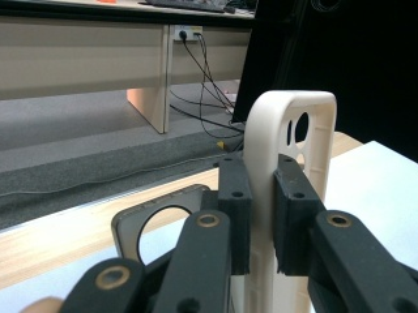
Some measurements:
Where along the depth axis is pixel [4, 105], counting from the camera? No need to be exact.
2.0 m
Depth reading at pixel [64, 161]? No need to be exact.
1.5 m
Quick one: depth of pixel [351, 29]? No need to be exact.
1.1 m
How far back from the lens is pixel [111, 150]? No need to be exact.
1.7 m
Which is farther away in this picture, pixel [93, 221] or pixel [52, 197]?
pixel [52, 197]
